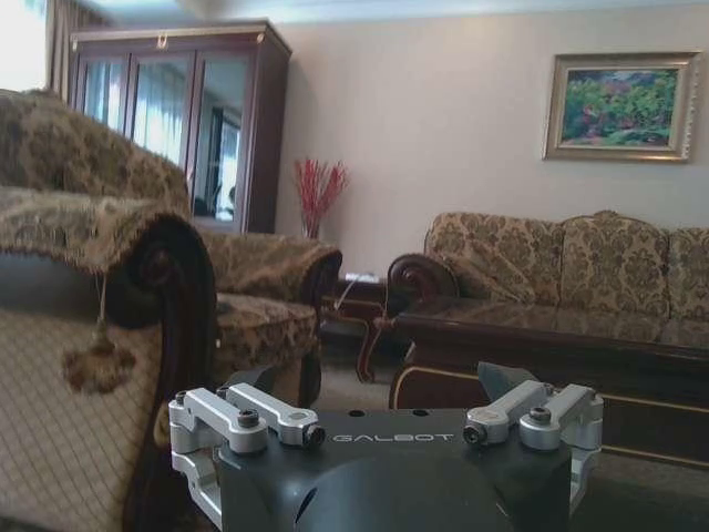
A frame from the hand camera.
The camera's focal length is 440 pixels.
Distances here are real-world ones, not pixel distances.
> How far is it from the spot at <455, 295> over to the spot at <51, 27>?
Approx. 10.7 feet
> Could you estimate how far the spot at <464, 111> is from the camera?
Approx. 9.1 feet
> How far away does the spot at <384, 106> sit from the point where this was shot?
Approx. 9.5 feet
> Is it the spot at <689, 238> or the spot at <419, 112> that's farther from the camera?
The spot at <419, 112>
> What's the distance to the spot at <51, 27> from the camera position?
Approx. 9.7 feet
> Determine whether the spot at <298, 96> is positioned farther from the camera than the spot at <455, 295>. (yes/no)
Yes
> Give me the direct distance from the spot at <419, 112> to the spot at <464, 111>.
Approx. 1.0 feet
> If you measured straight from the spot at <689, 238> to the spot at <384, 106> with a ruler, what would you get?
Approx. 6.3 feet
